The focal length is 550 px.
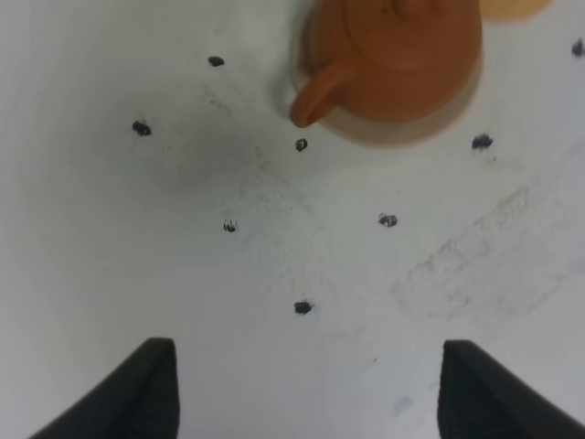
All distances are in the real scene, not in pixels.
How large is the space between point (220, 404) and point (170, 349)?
21.3 cm

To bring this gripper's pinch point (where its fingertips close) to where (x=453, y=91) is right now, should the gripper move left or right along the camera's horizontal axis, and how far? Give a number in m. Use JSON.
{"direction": "right", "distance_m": 0.075}

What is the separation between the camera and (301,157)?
328 mm

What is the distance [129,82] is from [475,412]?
0.291 meters

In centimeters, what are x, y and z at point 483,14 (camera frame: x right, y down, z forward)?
(10.9, -12.3, 33.1)

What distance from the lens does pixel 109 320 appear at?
319mm

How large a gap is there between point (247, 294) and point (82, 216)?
10.6 centimetres

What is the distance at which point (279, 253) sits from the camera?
323 millimetres

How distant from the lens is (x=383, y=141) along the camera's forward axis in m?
0.322

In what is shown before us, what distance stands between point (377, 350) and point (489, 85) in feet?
0.555

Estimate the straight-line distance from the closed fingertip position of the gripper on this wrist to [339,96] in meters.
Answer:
0.190

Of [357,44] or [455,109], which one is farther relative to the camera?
[455,109]

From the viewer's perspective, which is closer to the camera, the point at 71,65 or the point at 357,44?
the point at 357,44

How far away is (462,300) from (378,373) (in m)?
0.064

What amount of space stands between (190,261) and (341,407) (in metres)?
0.120

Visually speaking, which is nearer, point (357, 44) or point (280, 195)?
point (357, 44)

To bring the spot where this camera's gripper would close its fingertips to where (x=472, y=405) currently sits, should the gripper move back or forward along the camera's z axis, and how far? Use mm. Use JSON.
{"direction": "back", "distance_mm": 21}

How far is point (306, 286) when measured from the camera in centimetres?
32.2

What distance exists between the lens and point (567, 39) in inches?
13.14

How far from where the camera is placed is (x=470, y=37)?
271 millimetres

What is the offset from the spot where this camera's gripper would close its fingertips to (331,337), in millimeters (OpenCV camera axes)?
(16, 36, 195)

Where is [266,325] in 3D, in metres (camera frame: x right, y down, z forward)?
(-0.018, 0.059, 0.320)

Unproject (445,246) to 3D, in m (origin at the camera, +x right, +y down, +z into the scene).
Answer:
(0.086, 0.014, 0.324)

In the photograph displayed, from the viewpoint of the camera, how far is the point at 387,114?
28.6cm

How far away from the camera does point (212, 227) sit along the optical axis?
0.324 metres
